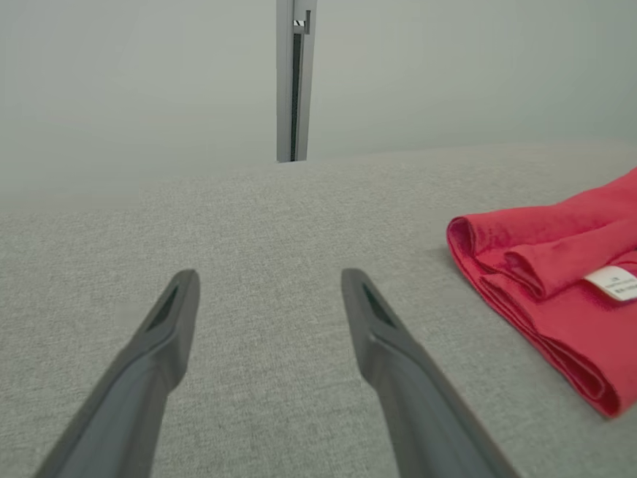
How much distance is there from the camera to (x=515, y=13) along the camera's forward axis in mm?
712

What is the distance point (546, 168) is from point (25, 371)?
497mm

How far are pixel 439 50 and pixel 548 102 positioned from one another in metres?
0.319

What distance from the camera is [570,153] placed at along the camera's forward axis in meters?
0.482

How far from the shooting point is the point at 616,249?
24.7cm

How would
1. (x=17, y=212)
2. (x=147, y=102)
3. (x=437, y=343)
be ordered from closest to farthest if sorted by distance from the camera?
1. (x=437, y=343)
2. (x=17, y=212)
3. (x=147, y=102)

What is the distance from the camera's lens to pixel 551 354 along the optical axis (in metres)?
0.193

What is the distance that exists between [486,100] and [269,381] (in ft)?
2.680

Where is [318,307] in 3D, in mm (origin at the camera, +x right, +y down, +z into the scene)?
(0, 40, 209)

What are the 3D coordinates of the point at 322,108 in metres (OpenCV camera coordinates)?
(0.006, -0.250, 0.703)

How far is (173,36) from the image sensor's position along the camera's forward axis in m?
0.564

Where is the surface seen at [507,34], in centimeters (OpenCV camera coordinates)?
(36.0, -39.2, 73.0)

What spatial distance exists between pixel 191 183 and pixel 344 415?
28.4 centimetres

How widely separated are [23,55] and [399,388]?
711mm

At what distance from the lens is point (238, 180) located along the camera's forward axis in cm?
36.8

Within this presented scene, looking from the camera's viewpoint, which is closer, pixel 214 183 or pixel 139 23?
pixel 214 183

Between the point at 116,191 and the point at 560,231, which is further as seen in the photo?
the point at 116,191

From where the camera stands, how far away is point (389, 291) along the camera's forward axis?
223mm

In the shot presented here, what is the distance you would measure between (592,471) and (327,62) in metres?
0.662

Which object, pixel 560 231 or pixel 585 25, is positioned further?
pixel 585 25

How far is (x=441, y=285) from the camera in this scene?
9.12 inches

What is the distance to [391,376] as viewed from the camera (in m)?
0.074

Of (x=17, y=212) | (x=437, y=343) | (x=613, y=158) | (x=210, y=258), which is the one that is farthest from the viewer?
(x=613, y=158)
